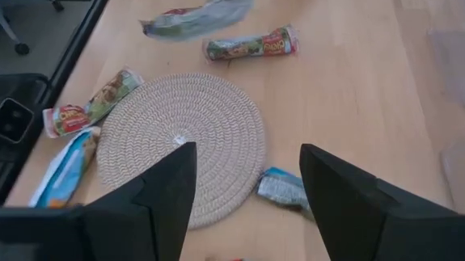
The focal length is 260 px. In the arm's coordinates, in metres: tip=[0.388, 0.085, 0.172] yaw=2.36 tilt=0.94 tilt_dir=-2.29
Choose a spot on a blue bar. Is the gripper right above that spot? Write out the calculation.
Blue bar: at (284, 188)
Going straight down, the gripper lands at: (249, 233)
Gap right in the image ≈ 0.035 m
Gap up in the image ≈ 0.037 m
Image right, in the arm's axes = (cos(yaw), sin(yaw)) = (cos(2.36), sin(2.36)) = (-0.710, 0.704)
Image up, in the arm's axes = (-sin(yaw), cos(yaw)) = (-0.704, -0.710)
Move = gap right × image right + gap up × image up = 0.035 × (-0.710, 0.704) + 0.037 × (-0.704, -0.710) = (-0.051, -0.002) m
Goal = tip + move = (0.388, 0.085) + (-0.051, -0.002) = (0.337, 0.083) m
Length of the move = √((-0.051)² + (-0.002)²) = 0.051 m
Lined up (within 0.02 m)? 0.051 ≥ 0.02, so no
